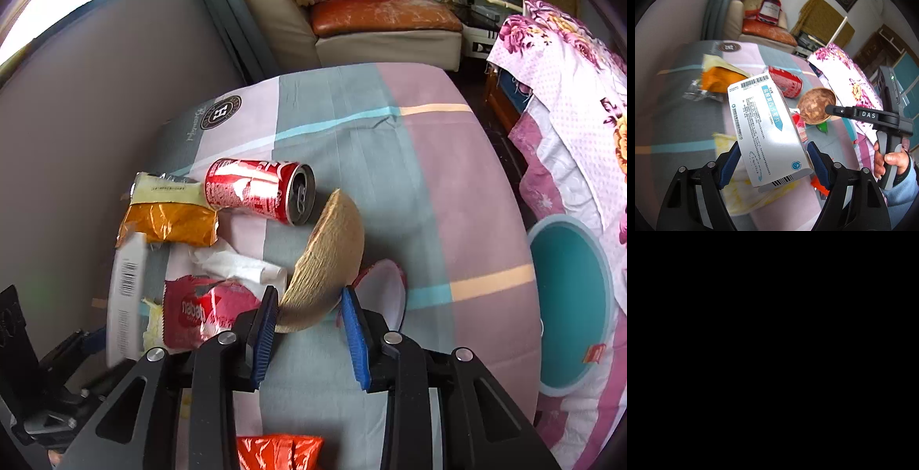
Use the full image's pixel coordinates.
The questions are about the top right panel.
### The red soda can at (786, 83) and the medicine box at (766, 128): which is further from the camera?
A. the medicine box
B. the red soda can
B

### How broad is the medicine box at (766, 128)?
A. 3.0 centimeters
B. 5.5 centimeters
B

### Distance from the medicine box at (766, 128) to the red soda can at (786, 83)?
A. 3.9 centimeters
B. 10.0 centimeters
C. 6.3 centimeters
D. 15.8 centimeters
D

